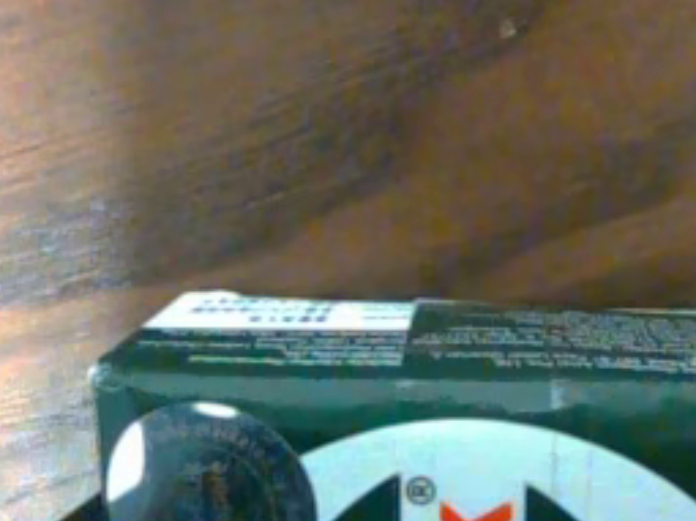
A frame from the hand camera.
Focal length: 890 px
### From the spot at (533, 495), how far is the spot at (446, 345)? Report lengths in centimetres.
1.6

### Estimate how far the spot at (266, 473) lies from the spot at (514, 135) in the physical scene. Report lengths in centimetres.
4.1

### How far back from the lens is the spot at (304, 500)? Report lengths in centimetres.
7.1

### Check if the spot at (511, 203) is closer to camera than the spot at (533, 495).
no

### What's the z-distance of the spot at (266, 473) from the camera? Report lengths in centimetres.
7.1

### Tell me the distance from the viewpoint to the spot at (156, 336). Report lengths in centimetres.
8.2

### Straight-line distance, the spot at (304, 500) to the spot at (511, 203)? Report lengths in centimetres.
3.7

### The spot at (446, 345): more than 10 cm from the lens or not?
no

